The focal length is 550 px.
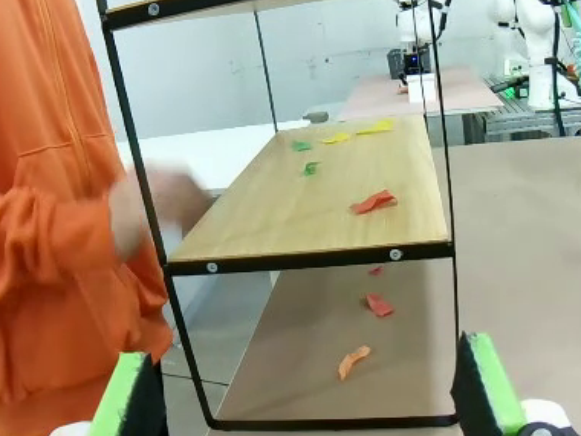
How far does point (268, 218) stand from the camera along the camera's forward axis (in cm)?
43.7

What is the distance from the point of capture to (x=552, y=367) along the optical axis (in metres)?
0.439

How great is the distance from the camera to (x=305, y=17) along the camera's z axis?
3.425 meters

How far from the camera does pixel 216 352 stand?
6.934ft

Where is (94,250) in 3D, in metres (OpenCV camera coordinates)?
(-0.174, 0.030, 0.471)

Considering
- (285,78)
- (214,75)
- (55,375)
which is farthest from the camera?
(285,78)

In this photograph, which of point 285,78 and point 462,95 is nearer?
point 462,95

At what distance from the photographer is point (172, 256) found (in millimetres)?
392

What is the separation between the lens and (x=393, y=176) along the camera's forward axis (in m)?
0.484

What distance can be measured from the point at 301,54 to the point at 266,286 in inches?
66.73

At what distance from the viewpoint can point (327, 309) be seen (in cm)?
60.5

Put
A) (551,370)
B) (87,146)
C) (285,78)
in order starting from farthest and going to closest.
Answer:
1. (285,78)
2. (87,146)
3. (551,370)

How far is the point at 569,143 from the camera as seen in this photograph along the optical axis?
100.5cm

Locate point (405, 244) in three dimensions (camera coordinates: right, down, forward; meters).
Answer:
(0.074, 0.017, 0.352)

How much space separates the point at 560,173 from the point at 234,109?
9.381ft

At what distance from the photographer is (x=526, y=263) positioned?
2.027 feet

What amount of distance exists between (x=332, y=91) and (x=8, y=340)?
324.6 centimetres

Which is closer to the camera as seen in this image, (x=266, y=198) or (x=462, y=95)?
(x=266, y=198)

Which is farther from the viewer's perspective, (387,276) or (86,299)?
(387,276)

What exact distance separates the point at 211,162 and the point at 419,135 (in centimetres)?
79.2

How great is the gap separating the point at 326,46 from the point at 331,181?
317.0cm

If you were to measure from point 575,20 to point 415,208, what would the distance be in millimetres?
544

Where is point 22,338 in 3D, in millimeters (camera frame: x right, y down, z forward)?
(-289, 134, 544)
